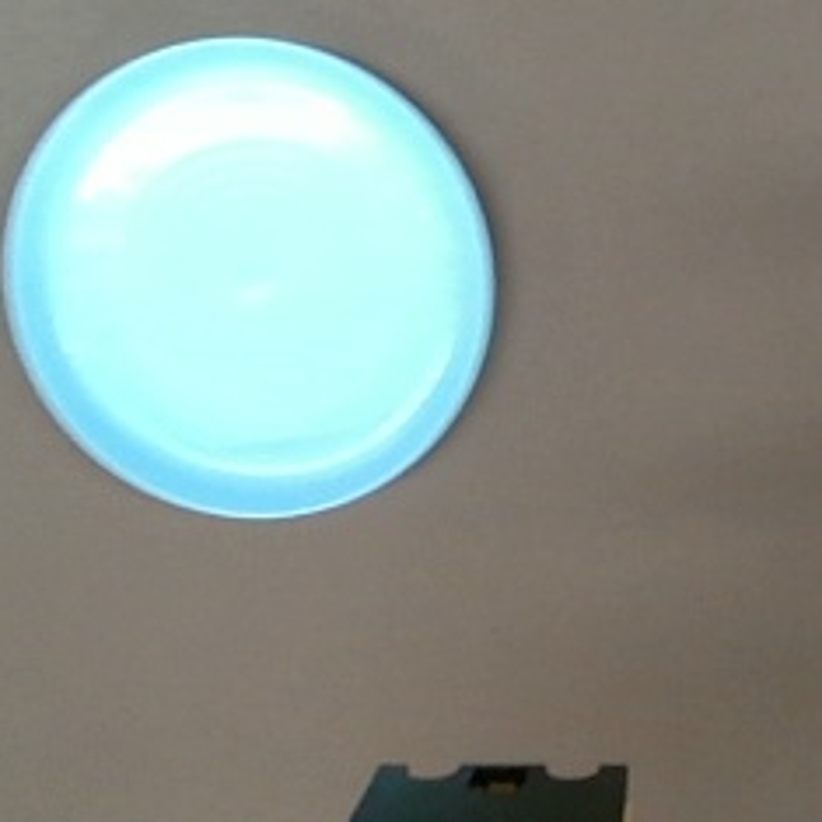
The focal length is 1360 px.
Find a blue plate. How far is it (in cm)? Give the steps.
Position in the image: (250, 271)
Edges: (5, 278), (491, 278)
Size in the image = 491 - 5 = 486 px
Actual size ≈ 18.9 cm
Depth = focal length * actual size / size in the image = 1360 * 18.9 / 486 = 52.9 cm
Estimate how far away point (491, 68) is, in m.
0.528
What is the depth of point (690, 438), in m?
0.567
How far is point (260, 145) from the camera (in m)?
0.524
